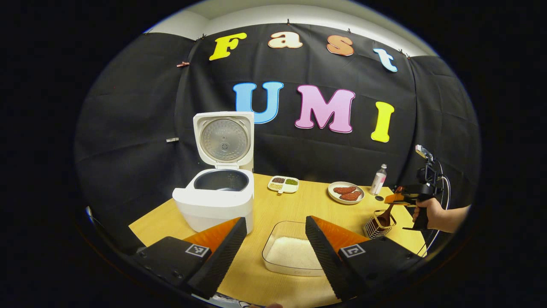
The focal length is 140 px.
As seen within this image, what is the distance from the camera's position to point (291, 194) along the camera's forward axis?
645 mm

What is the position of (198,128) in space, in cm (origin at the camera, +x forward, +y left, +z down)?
(46.3, 28.8, -13.0)

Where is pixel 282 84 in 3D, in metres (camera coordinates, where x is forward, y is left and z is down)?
(0.696, -0.055, -0.484)

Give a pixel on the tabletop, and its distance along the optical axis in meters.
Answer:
(273, 209), 0.527 meters

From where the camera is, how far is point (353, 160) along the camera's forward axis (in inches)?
28.59

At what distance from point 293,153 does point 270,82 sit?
51.4 cm

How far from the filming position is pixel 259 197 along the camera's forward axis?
0.608m

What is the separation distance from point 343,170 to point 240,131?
643 mm

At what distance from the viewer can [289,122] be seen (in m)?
0.767

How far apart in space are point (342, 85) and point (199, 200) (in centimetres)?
90.1

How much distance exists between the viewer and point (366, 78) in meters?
0.558

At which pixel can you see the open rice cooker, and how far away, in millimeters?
(218, 199), 300 millimeters

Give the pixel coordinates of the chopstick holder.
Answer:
[378, 224]

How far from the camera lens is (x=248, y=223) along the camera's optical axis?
34.6 centimetres

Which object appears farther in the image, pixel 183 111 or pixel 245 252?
pixel 183 111

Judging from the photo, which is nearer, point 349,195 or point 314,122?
point 349,195

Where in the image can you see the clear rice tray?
(290, 252)

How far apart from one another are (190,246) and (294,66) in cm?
91.7

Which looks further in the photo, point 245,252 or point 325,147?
point 325,147

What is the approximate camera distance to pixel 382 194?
605 mm

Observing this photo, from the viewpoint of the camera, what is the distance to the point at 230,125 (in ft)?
1.555
